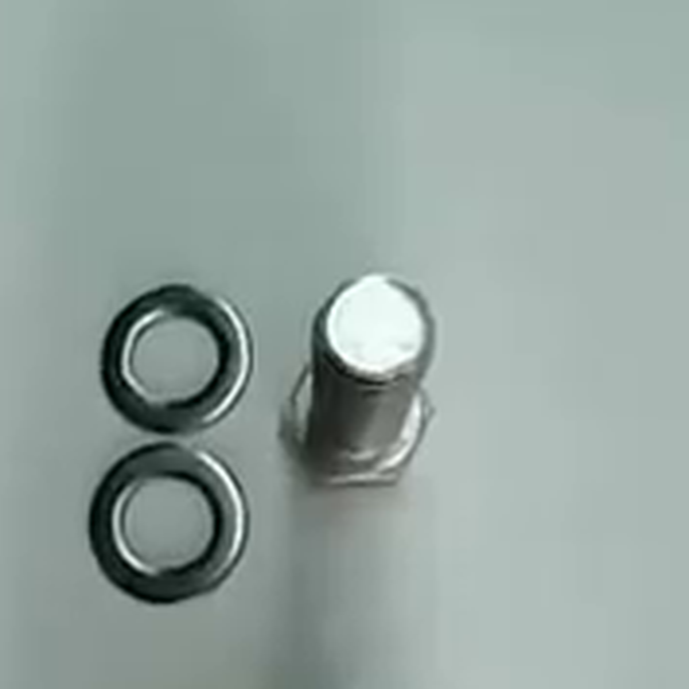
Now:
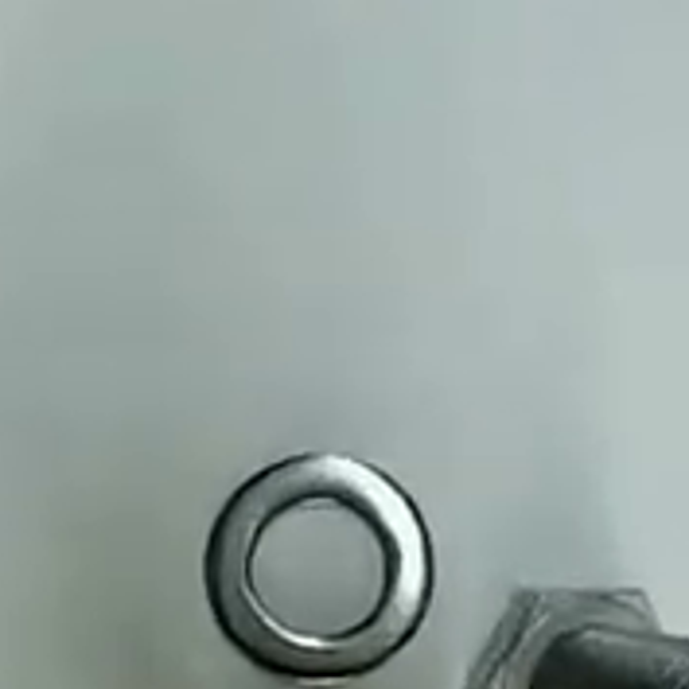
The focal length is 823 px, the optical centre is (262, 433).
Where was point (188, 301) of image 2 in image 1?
[94, 230]
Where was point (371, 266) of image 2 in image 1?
[216, 193]
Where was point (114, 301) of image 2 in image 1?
[46, 236]
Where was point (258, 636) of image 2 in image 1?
[147, 439]
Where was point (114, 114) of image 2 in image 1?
[43, 117]
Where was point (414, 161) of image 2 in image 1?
[246, 122]
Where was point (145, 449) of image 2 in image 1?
[69, 327]
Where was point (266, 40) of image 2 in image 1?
[144, 56]
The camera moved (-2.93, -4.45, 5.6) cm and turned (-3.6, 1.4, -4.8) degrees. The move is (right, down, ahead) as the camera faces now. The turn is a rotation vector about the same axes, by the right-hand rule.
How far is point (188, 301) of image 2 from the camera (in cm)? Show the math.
In image 1: (94, 230)
Lens distortion: too large to triangulate
Depth ≈ 14.0 cm
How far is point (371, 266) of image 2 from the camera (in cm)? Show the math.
In image 1: (216, 193)
Lens distortion: too large to triangulate
Depth ≈ 13.9 cm
